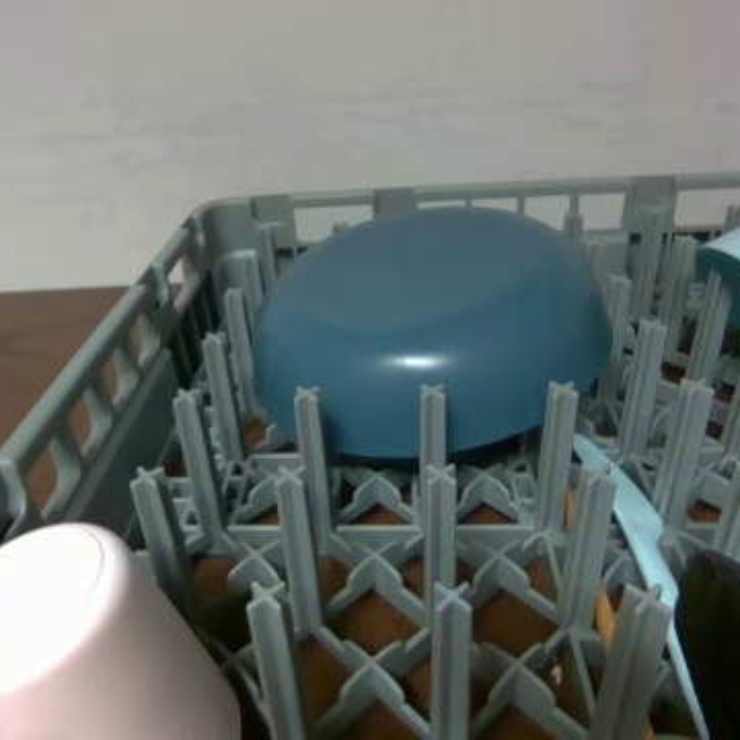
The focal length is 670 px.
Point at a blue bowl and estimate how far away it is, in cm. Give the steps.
Location: (447, 299)
Edge pixels: (255, 357), (603, 307)
Size in the image = √((603 − 255)² + (357 − 307)²) = 352 px
Actual size ≈ 17.3 cm
Depth = focal length × actual size / size in the image = 670 × 17.3 / 352 = 32.9 cm
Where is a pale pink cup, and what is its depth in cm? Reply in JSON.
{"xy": [103, 667], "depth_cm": 17.2}
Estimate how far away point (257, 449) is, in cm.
37.3
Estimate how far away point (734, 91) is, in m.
0.522
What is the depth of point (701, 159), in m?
0.550
